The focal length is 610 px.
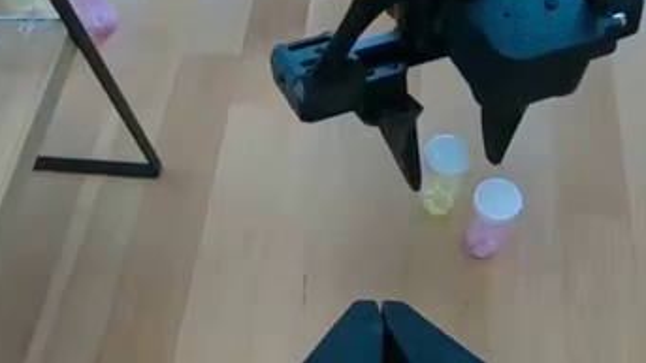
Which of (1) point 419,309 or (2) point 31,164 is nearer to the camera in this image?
(2) point 31,164

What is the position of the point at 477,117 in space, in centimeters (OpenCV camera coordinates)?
(11.2, -4.6, 44.6)

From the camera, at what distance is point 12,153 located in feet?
0.897

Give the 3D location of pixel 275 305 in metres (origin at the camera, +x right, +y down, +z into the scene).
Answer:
(-0.030, 0.079, 0.382)

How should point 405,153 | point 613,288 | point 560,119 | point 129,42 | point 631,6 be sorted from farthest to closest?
point 129,42 > point 560,119 > point 613,288 > point 405,153 > point 631,6

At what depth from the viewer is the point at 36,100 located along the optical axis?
0.942 feet

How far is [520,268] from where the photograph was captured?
1.263 ft

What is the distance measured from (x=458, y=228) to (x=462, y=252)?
0.058ft

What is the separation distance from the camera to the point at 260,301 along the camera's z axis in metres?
0.384

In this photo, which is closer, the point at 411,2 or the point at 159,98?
the point at 411,2

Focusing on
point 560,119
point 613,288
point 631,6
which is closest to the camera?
point 631,6

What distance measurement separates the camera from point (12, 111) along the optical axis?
0.935 feet

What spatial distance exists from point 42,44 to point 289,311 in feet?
0.669

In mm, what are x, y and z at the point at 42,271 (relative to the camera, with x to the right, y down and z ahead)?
(-188, 61, 403)

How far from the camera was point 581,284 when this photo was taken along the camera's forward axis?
1.237 ft

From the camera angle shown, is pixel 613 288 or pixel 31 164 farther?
pixel 613 288

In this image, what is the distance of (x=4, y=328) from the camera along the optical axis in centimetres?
38.4

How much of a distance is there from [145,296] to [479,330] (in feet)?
0.696

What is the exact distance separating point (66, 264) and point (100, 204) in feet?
0.158

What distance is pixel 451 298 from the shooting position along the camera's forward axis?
377 mm

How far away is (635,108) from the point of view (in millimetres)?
442

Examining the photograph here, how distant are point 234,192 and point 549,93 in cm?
23.4

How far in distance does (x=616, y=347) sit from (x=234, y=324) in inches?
9.15
